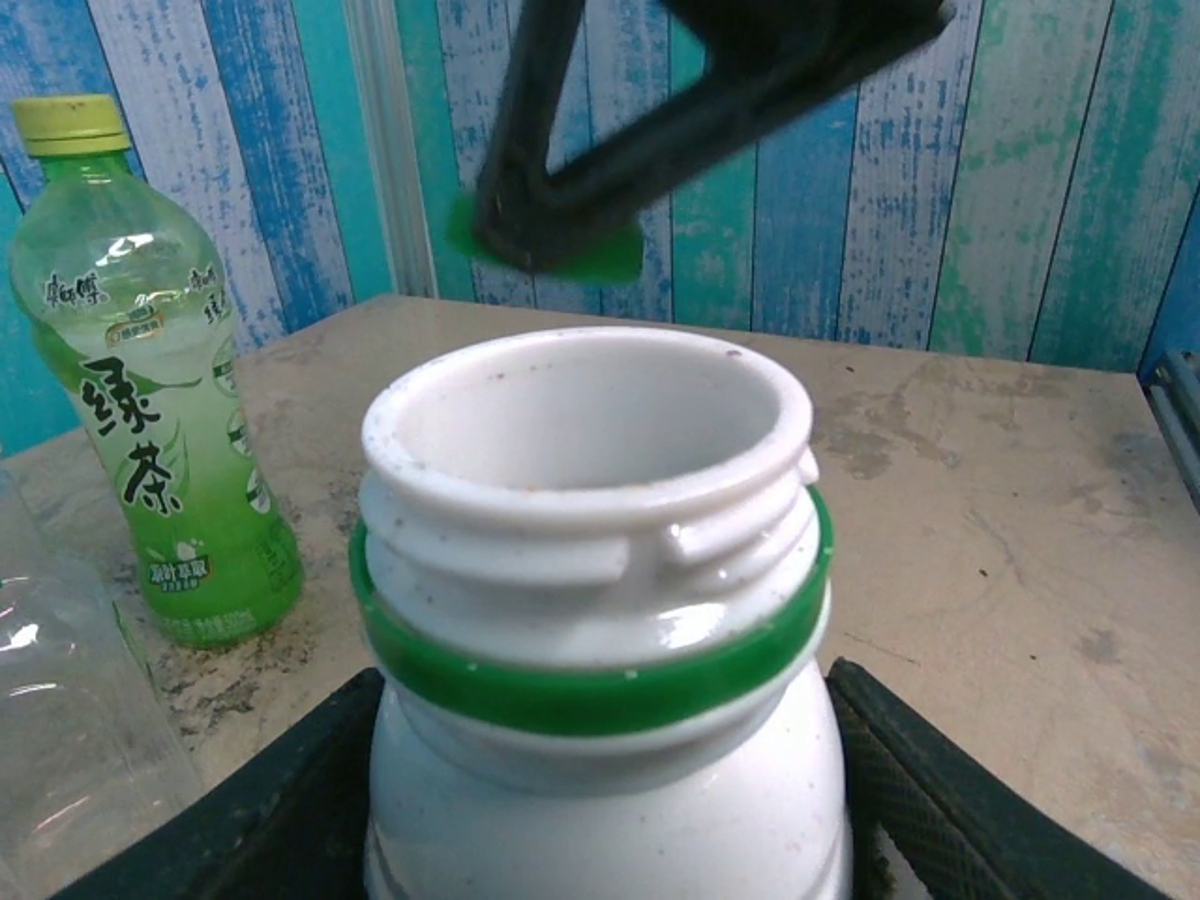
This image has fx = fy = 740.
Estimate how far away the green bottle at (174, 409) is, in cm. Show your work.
Physical span ≈ 21.5 cm
Opposite edges: (41, 98), (267, 627)
Span in pixels = √((267 − 41)² + (627 − 98)²) = 575 px
Depth = focal length × physical span ÷ span in pixels = 740 × 21.5 ÷ 575 = 27.7 cm
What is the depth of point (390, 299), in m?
0.785
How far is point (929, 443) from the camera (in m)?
0.461
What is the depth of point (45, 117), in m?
0.235
